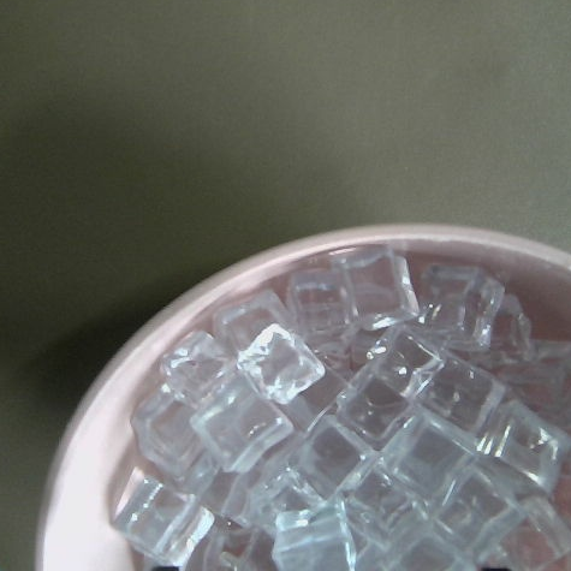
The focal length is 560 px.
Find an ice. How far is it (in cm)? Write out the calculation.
Pixel: (162, 522)
Edges: (128, 498), (196, 543)
Span in pixels = √((196 − 128)² + (543 − 498)²) = 82 px
True span ≈ 3.0 cm
Distance from the camera = focal length × true span / span in pixels = 560 × 3.0 / 82 = 20.5 cm
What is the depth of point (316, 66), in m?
0.221
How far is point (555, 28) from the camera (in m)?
0.216
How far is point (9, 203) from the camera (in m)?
0.234
